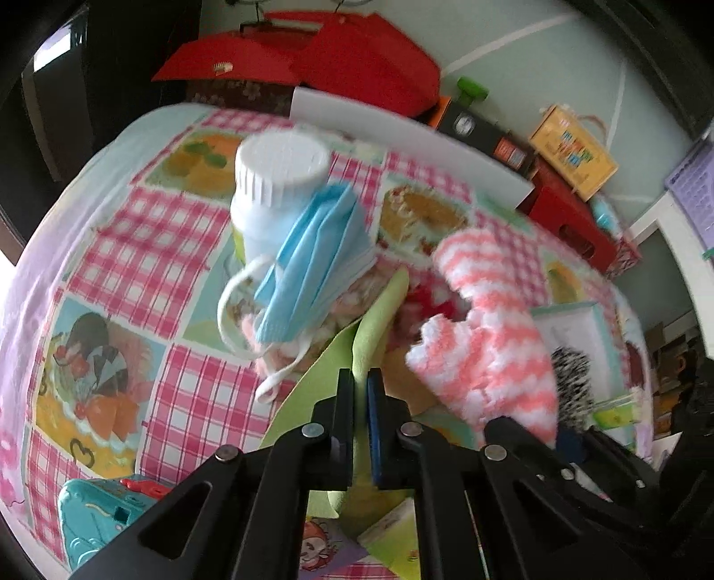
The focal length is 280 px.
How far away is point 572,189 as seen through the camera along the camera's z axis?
17.83 inches

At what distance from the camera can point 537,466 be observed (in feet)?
0.278

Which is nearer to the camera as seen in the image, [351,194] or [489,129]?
[351,194]

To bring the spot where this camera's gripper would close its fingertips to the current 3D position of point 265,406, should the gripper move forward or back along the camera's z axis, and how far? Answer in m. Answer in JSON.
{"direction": "forward", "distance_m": 0.032}

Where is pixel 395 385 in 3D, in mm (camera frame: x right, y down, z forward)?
(28, 55, 188)

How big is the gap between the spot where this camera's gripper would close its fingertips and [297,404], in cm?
3.3

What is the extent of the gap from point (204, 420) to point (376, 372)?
0.119m

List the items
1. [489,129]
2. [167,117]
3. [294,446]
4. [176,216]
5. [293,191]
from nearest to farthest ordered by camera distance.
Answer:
[294,446]
[293,191]
[176,216]
[167,117]
[489,129]

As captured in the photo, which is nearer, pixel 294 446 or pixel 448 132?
pixel 294 446

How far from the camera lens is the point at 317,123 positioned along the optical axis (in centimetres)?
34.4

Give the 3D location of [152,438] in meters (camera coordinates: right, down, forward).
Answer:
(-0.134, 0.087, 0.128)

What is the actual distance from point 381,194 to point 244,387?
0.228 metres

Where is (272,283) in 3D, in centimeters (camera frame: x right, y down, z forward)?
(-4.1, -1.2, 13.2)

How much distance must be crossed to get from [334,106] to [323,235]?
1.035 ft

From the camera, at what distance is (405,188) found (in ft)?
0.948

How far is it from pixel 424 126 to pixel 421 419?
376 millimetres

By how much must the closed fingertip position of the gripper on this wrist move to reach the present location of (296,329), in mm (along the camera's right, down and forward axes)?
(-32, -23, 14)

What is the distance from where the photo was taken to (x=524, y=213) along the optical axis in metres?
0.433

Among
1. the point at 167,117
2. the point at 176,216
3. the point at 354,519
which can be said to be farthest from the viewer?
the point at 167,117

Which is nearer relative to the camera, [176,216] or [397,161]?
[176,216]

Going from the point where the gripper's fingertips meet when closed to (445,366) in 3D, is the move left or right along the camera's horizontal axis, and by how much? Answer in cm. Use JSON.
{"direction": "right", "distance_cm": 4.0}

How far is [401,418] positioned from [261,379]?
111mm

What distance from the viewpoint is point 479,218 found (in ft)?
1.012

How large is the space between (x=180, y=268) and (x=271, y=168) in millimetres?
122

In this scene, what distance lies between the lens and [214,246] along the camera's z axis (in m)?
0.199

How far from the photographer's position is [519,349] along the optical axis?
10.9 centimetres

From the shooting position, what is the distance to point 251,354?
17.1 centimetres
